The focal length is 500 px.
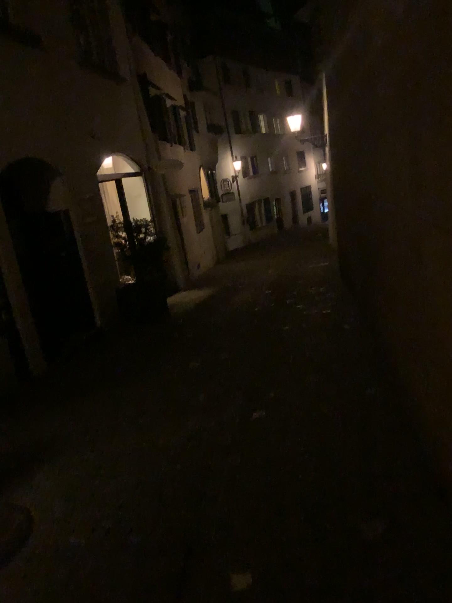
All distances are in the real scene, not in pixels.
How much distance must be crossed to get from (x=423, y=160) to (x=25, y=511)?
2.73m

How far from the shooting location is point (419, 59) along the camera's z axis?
6.44 feet

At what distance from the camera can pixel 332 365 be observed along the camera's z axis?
439cm

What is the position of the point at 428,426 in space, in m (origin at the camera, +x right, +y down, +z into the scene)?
(1.02, 0.66, 2.50)

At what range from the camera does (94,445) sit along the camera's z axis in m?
3.48

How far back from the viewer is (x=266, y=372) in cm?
453

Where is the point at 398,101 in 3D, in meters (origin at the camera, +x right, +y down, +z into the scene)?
(0.85, -0.95, 2.45)

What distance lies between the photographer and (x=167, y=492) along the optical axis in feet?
9.16

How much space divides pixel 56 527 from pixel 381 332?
2.92m

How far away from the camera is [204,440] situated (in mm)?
3363

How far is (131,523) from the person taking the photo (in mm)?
2557

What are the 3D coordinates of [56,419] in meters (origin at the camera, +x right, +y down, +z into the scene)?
(-1.35, 1.00, 4.01)

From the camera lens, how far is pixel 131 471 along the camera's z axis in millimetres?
3068

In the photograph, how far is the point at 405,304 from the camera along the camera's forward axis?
2764 mm
